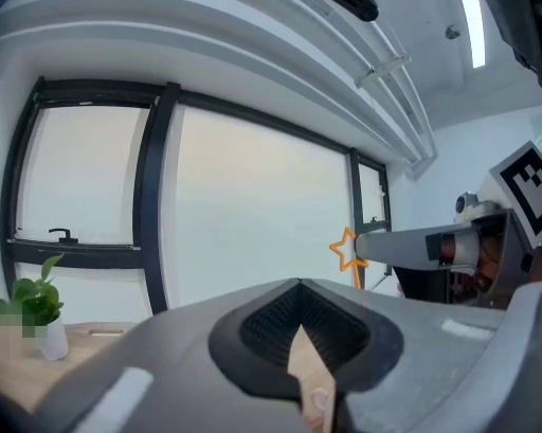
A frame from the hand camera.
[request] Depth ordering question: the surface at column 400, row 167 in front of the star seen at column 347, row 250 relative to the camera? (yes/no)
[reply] No.
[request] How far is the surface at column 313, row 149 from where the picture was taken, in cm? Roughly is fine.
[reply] Approx. 124cm.
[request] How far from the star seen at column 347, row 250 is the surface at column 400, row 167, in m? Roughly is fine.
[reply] Approx. 1.41m.
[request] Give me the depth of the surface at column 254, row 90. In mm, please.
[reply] Approx. 729mm.
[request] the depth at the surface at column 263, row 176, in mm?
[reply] Approx. 1004mm.
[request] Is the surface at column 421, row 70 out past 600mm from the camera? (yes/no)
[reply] Yes.
